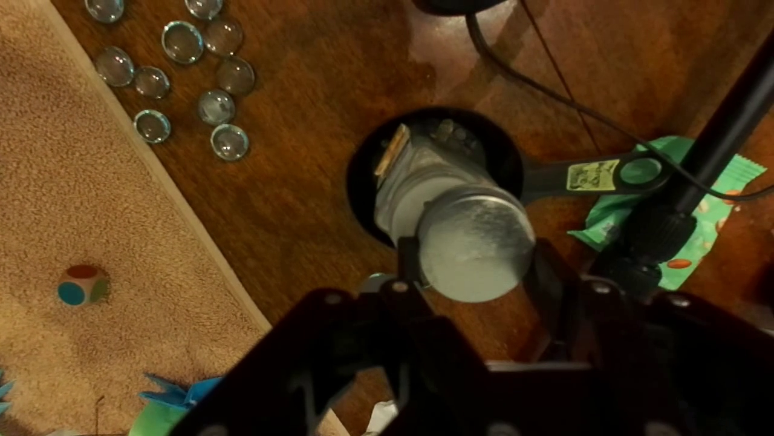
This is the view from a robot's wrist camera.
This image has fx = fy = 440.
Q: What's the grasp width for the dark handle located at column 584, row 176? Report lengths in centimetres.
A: about 2.0 cm
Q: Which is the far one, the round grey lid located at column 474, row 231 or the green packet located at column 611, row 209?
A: the green packet
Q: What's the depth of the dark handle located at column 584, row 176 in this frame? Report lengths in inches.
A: about 9.2 in
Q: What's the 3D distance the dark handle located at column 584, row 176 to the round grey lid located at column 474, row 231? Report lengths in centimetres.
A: about 10.6 cm
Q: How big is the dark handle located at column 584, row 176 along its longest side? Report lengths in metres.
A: about 0.081 m
